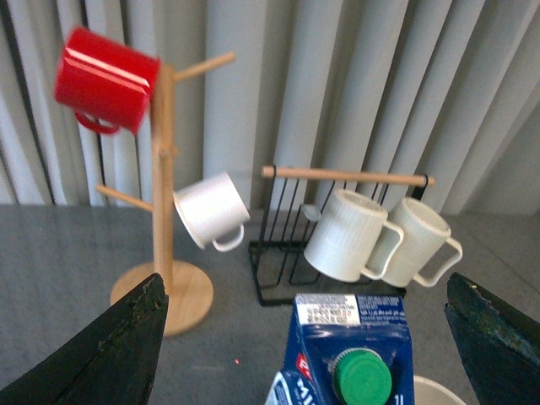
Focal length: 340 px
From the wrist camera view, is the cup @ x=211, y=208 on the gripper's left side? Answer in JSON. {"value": true}
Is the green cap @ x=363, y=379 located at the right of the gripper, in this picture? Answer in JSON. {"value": true}
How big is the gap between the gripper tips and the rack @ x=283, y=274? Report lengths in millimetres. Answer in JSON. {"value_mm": 425}
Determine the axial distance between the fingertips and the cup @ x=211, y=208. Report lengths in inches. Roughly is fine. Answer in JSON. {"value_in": 9}
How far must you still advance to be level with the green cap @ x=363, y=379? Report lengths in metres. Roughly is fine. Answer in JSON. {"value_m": 0.03}
